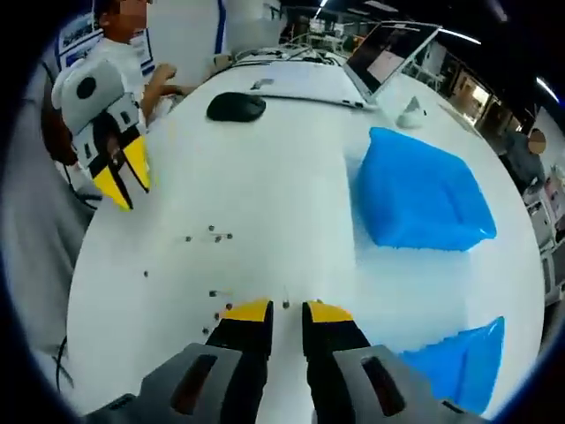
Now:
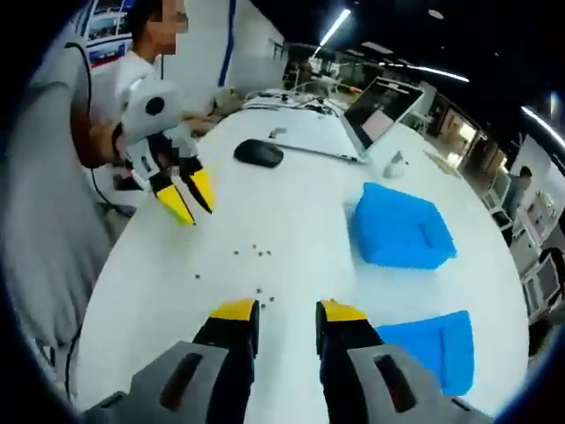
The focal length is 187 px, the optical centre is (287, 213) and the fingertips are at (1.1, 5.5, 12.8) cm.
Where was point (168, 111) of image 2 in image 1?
[99, 89]
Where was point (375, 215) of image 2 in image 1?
[388, 173]
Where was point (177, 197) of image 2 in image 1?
[111, 181]
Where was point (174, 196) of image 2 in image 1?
[108, 180]
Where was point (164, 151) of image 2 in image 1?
[113, 131]
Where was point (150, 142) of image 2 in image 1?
[94, 126]
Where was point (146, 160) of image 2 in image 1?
[88, 147]
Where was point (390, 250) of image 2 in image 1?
[409, 222]
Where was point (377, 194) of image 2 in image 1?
[390, 144]
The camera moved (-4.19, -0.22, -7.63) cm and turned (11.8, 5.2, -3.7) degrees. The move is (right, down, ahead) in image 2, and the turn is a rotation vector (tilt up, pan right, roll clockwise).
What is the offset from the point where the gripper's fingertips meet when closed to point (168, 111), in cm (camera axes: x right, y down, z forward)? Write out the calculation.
Same point in image 1: (99, 89)
Lens distortion: too large to triangulate
Depth by eye ≈ 15.5 cm
Right of the camera ≈ -13.4 cm
Down from the camera ≈ -11.4 cm
From the fingertips = (right, down, depth) - fingertips = (-13.4, -11.4, 15.5) - (1.1, 5.5, 12.8) = (-14.5, -16.9, 2.7) cm
Between the fingers? no
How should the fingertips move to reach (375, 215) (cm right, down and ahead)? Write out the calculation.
Same point in image 1: (388, 173)
Lens distortion: too large to triangulate
Depth by eye ≈ 29.0 cm
Right of the camera ≈ 14.9 cm
Down from the camera ≈ 0.5 cm
From the fingertips = (right, down, depth) - fingertips = (14.9, 0.5, 29.0) - (1.1, 5.5, 12.8) = (13.8, -5.0, 16.2) cm
Between the fingers? no
